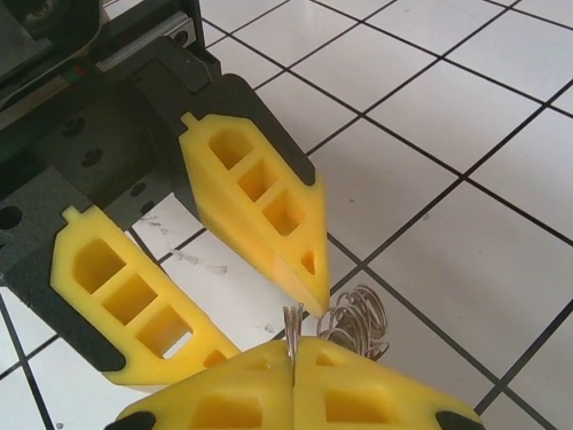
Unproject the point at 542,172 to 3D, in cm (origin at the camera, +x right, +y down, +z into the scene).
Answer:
(17.6, -2.9, 30.9)

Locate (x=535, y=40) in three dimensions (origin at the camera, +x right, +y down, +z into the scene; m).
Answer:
(0.221, -0.154, 0.392)

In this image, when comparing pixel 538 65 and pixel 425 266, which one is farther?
pixel 538 65

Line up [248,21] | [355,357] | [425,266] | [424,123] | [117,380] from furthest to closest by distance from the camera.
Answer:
[248,21] → [424,123] → [425,266] → [117,380] → [355,357]

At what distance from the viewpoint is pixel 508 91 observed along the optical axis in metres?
0.361

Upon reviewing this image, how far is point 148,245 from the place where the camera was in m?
0.327

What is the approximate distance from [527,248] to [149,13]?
25.2 centimetres

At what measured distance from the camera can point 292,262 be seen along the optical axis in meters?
0.125

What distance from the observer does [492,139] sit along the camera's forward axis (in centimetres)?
33.4

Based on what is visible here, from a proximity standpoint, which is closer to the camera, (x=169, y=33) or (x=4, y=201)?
(x=4, y=201)

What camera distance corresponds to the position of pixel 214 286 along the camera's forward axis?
29.9 cm

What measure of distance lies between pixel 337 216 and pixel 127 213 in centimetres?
17.9

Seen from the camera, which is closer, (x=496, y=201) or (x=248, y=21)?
(x=496, y=201)

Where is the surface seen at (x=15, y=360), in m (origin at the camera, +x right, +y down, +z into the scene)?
(-0.173, 0.093, 0.289)

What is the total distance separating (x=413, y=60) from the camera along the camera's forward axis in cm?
40.4

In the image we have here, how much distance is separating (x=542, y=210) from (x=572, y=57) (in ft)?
0.552

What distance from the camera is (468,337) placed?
0.253 meters

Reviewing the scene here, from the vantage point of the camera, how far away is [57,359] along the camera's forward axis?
28.4cm

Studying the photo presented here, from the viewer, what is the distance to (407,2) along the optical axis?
46.1 cm

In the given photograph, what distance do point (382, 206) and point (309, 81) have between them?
15.7 cm

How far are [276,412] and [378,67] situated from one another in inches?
15.25

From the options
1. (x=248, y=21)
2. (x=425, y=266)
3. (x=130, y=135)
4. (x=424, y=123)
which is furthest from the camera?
(x=248, y=21)

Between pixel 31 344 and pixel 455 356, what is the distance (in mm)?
261
